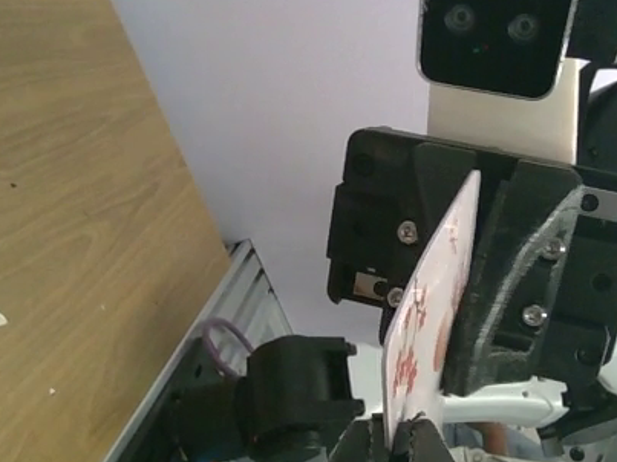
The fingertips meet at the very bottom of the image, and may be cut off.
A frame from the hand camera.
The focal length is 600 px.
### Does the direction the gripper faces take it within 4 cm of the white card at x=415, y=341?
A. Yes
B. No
A

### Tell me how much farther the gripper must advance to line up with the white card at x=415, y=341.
0.007 m

